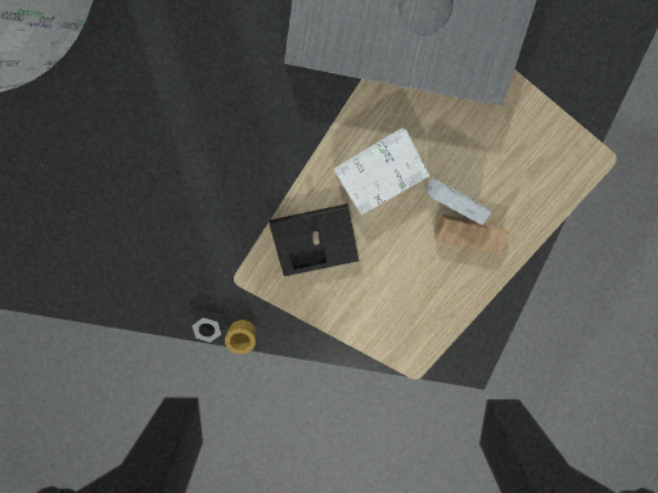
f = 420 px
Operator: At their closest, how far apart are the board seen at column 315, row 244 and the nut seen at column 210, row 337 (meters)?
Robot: 0.08 meters
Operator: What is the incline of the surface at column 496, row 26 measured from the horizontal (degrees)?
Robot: 0°
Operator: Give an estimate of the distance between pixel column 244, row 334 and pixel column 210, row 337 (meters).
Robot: 0.03 meters
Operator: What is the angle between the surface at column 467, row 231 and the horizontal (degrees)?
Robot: 1°
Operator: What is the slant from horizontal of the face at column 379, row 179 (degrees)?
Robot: 0°
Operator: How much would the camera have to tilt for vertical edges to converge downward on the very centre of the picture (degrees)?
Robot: 23°
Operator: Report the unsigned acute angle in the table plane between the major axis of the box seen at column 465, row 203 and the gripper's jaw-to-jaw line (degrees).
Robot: 27°
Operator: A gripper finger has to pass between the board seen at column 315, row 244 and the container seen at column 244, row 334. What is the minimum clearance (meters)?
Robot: 0.07 meters
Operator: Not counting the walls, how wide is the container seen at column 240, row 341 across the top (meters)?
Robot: 0.02 meters
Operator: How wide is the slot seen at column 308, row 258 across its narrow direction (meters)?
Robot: 0.02 meters
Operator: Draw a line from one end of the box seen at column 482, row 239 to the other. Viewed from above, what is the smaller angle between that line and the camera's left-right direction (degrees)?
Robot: 14°
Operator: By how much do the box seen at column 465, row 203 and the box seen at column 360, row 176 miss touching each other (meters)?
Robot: 0.01 meters
